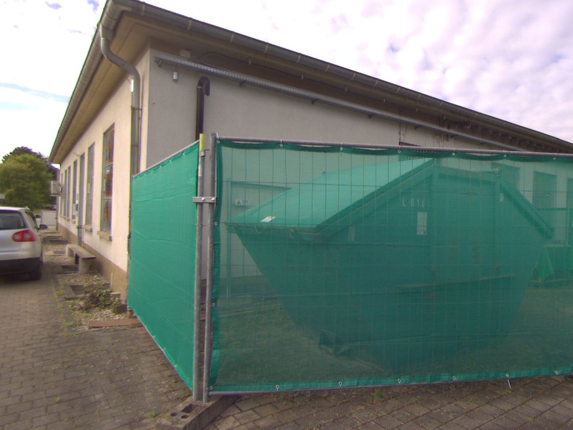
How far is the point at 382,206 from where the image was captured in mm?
3156

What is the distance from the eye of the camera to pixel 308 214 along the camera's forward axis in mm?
2959

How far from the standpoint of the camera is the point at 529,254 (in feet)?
10.2

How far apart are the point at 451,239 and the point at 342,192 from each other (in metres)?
1.05

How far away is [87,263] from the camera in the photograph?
10.6 m

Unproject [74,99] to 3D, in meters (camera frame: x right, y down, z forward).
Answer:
(-5.39, -2.82, 10.38)

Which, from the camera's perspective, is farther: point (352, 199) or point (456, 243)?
point (456, 243)

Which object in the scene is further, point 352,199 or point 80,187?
point 80,187

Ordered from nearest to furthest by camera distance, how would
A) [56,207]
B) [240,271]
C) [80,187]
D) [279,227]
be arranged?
[279,227] → [240,271] → [80,187] → [56,207]

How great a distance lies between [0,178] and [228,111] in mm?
77497

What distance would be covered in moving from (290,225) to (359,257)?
2.01 feet

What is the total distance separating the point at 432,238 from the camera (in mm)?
3297

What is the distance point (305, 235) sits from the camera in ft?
9.73

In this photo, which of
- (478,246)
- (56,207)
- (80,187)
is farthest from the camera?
(56,207)

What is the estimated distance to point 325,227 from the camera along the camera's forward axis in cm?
296

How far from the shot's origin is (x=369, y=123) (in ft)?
26.9

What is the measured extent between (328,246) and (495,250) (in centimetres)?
142

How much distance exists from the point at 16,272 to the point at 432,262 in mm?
8994

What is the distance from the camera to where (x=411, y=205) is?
10.5ft

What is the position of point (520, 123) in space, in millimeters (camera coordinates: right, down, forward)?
(6418, -2416, 10249)

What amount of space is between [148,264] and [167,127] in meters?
2.51

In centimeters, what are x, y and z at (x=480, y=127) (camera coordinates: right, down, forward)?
(528, -228, 1023)

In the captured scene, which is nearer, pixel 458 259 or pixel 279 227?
pixel 279 227
